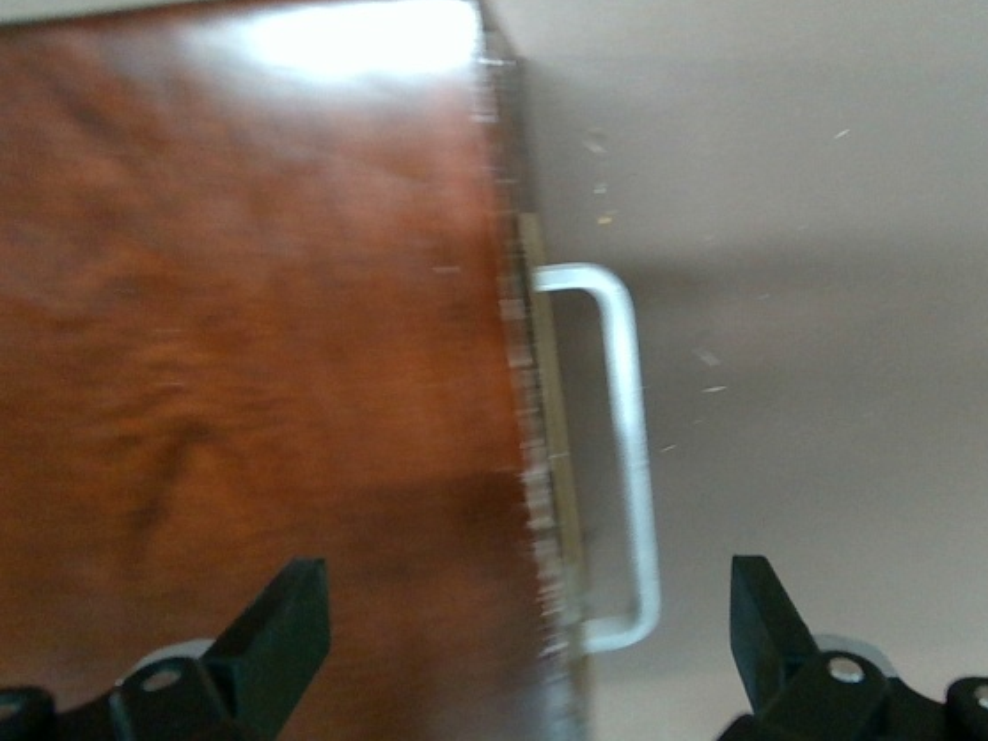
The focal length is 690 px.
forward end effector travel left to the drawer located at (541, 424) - 2.0 in
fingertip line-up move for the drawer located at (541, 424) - 0.0 in right, then 1.0 in up
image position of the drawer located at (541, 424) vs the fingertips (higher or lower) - higher
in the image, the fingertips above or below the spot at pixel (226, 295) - below
